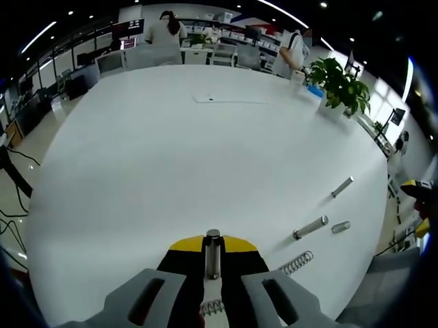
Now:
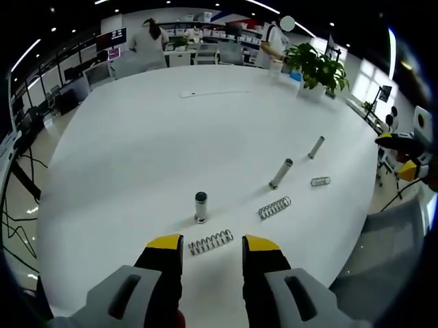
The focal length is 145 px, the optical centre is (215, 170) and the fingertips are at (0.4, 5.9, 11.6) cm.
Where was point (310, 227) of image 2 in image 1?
[325, 280]
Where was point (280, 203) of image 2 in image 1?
[303, 259]
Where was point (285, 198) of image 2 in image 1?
[307, 253]
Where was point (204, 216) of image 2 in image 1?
[215, 272]
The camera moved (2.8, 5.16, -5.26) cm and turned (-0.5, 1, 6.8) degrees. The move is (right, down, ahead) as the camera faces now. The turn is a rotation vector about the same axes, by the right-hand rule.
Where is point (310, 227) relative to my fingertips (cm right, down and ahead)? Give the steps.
Match in image 1: (325, 280)
Lens distortion: too large to triangulate
Estimated depth ≈ 17.6 cm
Right of the camera ≈ 14.7 cm
Down from the camera ≈ 8.9 cm
Offset = (right, down, depth) − fingertips = (14.7, 8.9, 17.6) − (0.4, 5.9, 11.6) = (14.3, 3.0, 6.0) cm
Between the fingers? no
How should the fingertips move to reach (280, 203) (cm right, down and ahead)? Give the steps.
Match in image 1: (303, 259)
Lens distortion: too large to triangulate
Estimated depth ≈ 19.8 cm
Right of the camera ≈ 9.9 cm
Down from the camera ≈ 4.9 cm
Offset = (right, down, depth) − fingertips = (9.9, 4.9, 19.8) − (0.4, 5.9, 11.6) = (9.5, -1.0, 8.2) cm
Between the fingers? no
